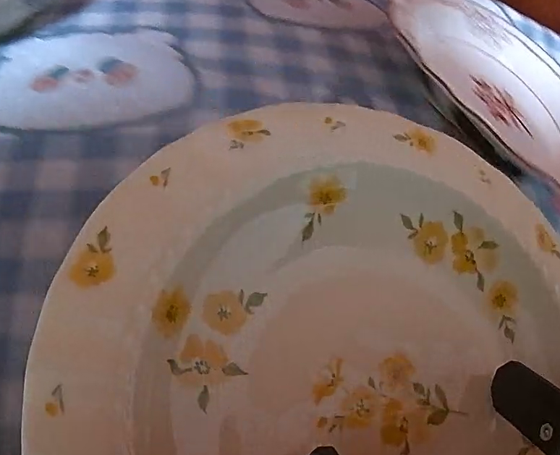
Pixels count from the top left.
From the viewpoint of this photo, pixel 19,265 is 14.6 cm away.
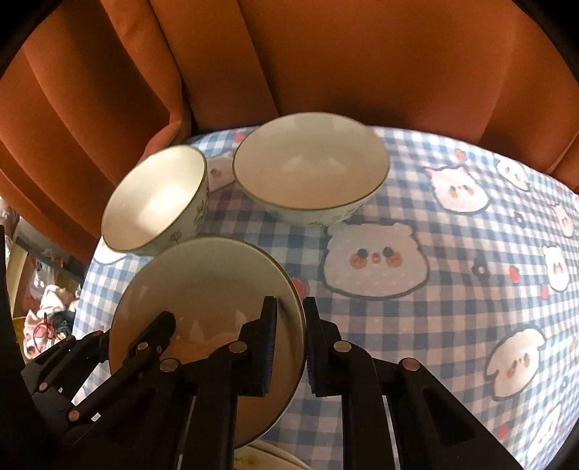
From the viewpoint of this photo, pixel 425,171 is 23.4 cm away.
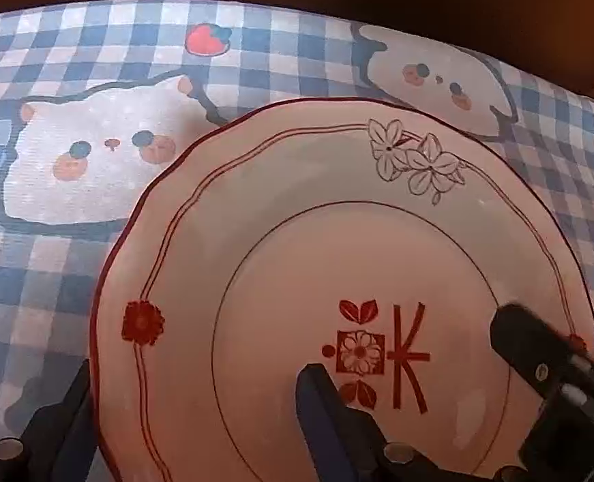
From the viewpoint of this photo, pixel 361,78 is 20.9 cm away.
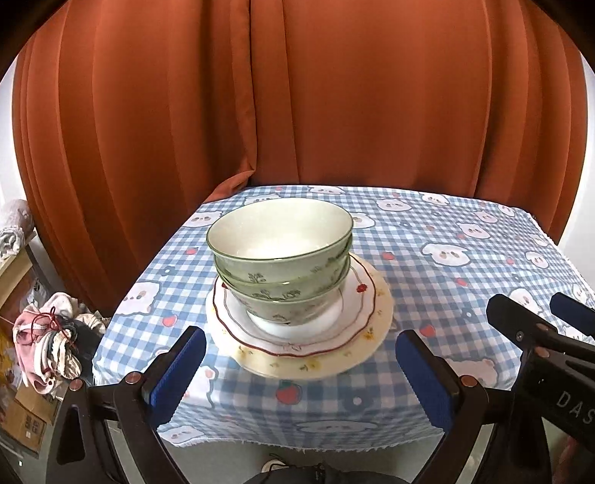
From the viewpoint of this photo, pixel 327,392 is 19.4 cm away.
